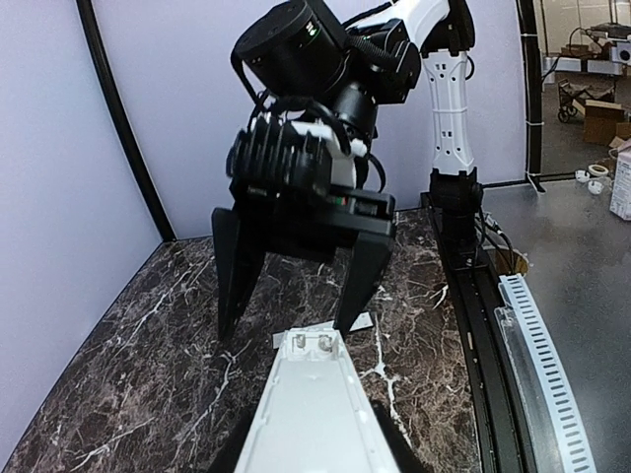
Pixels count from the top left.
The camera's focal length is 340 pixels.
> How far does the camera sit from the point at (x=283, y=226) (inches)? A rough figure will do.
8 in
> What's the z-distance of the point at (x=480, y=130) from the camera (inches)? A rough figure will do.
27 in
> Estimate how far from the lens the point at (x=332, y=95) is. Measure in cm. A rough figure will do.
22 cm
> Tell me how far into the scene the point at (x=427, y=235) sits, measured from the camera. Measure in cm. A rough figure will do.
64 cm
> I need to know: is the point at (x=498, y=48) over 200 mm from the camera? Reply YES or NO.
YES
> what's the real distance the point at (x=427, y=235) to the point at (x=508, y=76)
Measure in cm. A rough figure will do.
41 cm
